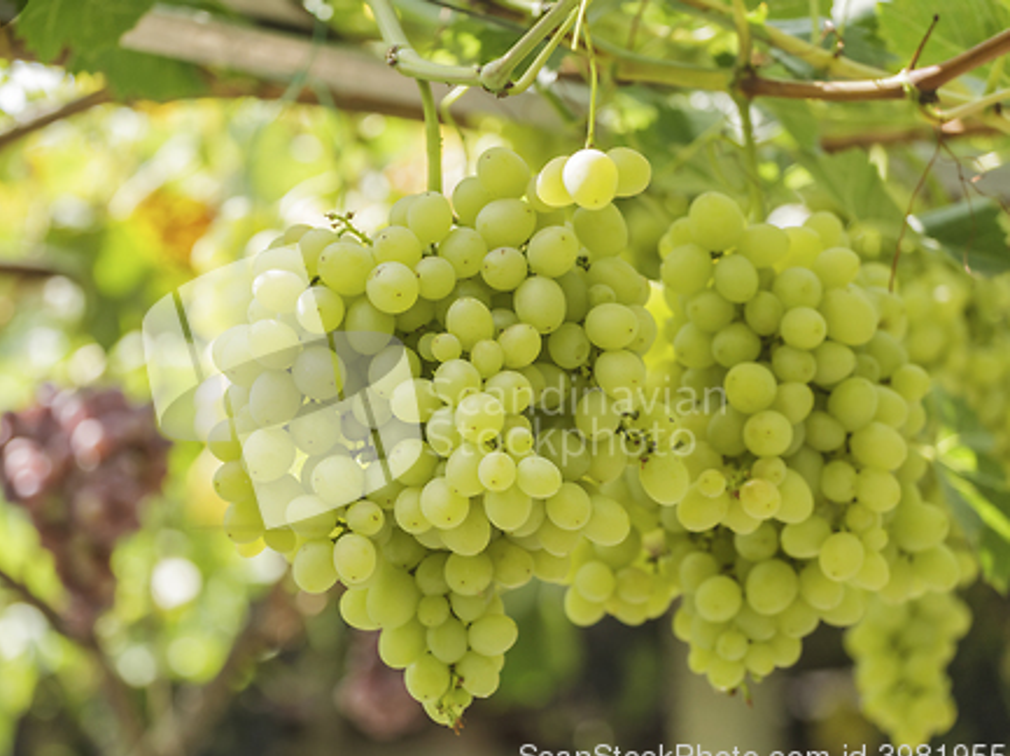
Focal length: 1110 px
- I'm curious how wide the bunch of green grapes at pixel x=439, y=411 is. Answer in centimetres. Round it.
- 18 cm
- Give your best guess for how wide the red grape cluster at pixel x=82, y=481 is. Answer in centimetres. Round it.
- 14 cm
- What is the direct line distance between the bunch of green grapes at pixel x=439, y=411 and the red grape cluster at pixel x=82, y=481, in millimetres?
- 628 mm
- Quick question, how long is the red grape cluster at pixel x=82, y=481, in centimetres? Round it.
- 20 cm
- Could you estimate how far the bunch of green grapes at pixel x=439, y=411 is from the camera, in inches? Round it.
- 15 in
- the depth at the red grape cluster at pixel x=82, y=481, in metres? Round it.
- 0.93 m
